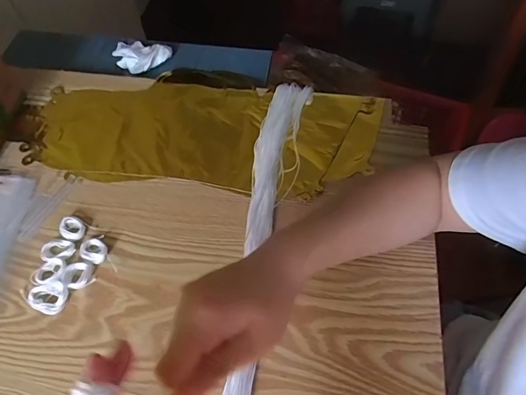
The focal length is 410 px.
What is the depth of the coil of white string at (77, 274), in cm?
40.8
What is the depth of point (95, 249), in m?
0.418
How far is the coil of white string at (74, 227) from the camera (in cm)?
43.7
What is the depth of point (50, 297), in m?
0.394
